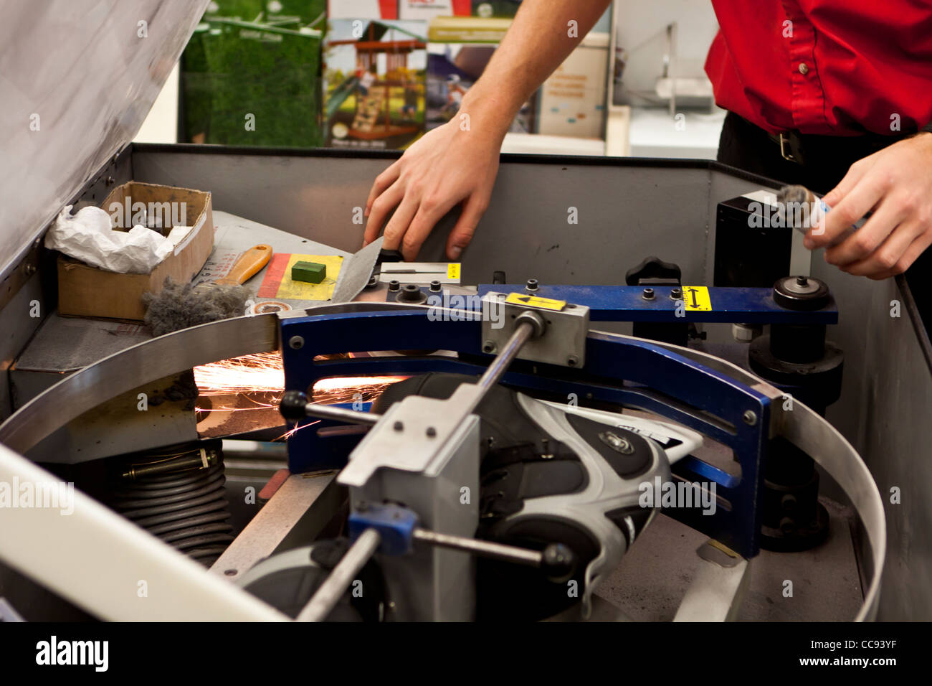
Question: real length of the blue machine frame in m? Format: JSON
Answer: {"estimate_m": 0.41}

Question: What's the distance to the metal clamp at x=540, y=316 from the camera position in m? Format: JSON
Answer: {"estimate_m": 1.16}

